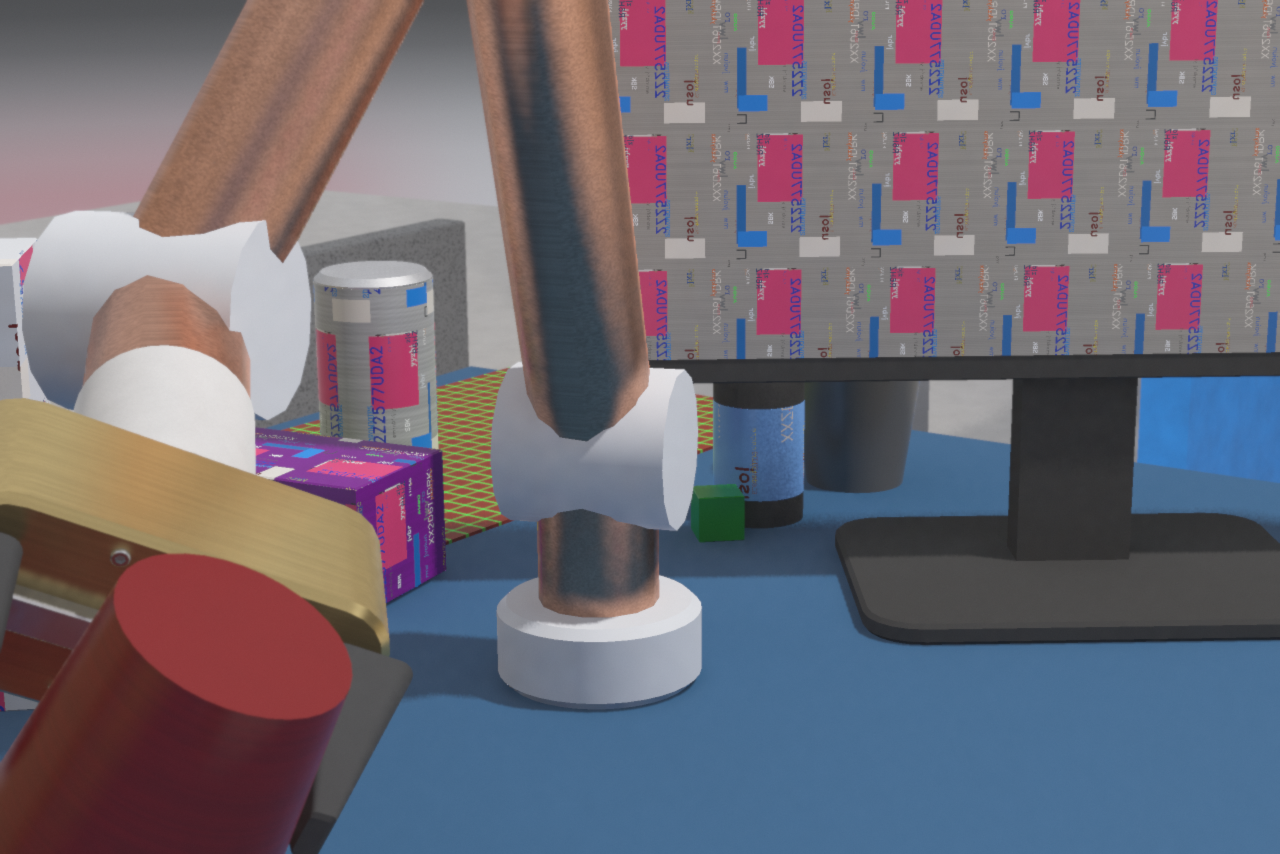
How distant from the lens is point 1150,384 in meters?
2.468

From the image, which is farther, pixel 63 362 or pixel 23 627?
pixel 63 362

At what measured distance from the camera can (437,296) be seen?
12.954 ft

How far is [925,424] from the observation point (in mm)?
3487

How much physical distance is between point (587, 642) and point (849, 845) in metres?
0.162

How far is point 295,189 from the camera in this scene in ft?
2.300

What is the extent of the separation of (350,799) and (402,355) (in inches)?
16.36

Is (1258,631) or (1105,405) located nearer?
(1258,631)

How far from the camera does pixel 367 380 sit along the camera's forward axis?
1174 mm

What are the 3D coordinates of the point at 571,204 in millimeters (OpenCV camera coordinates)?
(-26, -84, 806)

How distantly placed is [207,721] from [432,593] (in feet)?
1.910

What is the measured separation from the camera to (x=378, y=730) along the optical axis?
0.546 m

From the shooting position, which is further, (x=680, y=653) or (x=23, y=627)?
(x=680, y=653)

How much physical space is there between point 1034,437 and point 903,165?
0.149 meters

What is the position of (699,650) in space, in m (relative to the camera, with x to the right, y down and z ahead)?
(0.025, 0.095, 0.912)

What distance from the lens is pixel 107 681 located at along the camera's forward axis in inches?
18.02

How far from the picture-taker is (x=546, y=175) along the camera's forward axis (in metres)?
0.798
